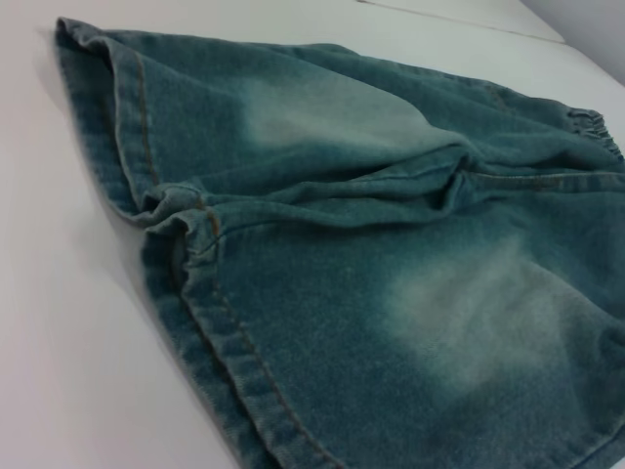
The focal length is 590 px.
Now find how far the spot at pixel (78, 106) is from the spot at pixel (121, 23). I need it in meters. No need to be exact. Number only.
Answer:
0.10
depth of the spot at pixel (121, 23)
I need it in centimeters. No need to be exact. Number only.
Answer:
37
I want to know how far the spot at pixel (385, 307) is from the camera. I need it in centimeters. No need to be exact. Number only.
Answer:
29
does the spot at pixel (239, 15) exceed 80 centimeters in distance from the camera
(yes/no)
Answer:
no
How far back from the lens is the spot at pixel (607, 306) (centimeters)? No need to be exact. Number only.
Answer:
38
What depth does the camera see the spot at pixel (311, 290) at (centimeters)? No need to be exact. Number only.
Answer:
28
